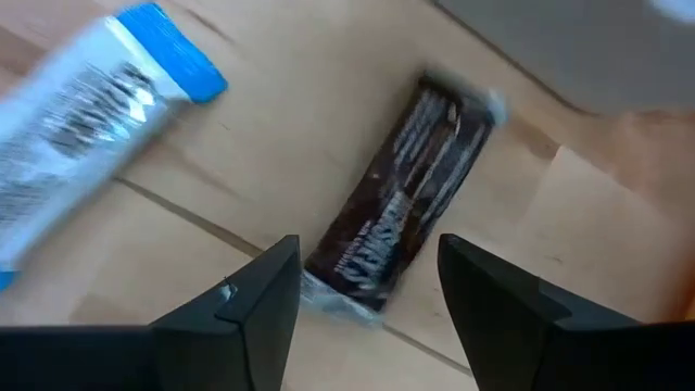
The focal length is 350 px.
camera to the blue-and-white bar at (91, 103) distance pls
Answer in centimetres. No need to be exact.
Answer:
That's 10 cm.
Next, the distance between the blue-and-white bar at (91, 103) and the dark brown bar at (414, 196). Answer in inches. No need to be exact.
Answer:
Straight line: 4 in.
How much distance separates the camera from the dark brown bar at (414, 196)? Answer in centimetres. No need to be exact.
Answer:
I'd say 11 cm.
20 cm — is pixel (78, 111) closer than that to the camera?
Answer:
Yes.
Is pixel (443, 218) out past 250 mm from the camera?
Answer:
No.
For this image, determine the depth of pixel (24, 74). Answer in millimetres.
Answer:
Depth: 105 mm.
